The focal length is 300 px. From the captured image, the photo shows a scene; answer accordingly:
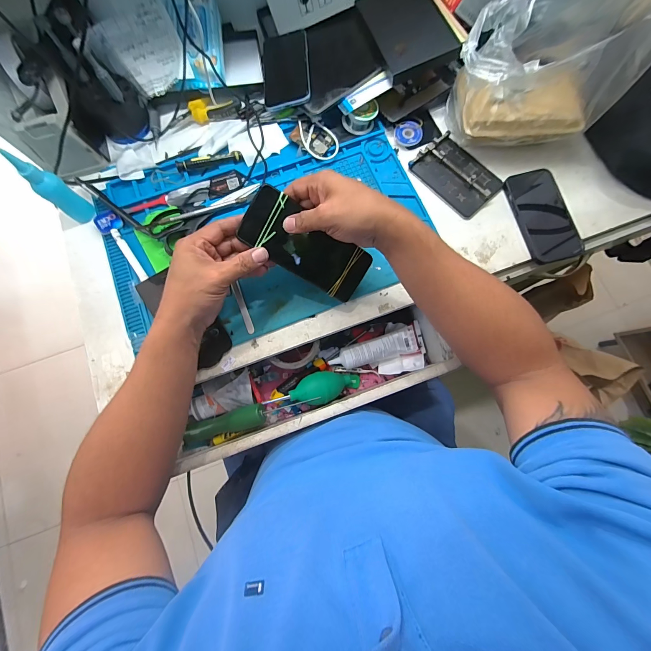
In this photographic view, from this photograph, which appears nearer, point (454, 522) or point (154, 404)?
point (454, 522)

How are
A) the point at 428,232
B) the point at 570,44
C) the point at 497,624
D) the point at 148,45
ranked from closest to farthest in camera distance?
the point at 497,624, the point at 428,232, the point at 570,44, the point at 148,45

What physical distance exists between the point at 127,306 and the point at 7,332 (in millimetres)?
1257

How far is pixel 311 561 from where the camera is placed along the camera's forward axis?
0.725ft

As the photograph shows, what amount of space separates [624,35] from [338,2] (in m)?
0.394

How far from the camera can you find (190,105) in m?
0.491

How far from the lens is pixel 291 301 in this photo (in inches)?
17.19

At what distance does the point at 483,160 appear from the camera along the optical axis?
0.483 meters

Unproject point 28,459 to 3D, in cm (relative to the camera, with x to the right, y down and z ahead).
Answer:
(-113.8, 51.1, 113.8)

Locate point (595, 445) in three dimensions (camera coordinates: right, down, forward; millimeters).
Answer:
(211, 94, 233)

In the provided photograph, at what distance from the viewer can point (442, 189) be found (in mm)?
472

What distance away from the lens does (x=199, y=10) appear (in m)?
0.457

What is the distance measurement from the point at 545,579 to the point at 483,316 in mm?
209

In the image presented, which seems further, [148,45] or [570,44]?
[148,45]

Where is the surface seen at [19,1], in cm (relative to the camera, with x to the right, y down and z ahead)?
(-44.3, -47.0, 43.1)

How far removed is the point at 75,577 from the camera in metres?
0.258

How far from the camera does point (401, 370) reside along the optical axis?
48.7cm

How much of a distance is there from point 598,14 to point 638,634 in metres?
0.587

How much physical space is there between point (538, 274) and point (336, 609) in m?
0.562

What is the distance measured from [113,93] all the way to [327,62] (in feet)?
1.209

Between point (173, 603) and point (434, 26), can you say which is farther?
point (434, 26)

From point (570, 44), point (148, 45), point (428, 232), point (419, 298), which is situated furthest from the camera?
point (148, 45)

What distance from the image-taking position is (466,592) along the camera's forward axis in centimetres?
17.5
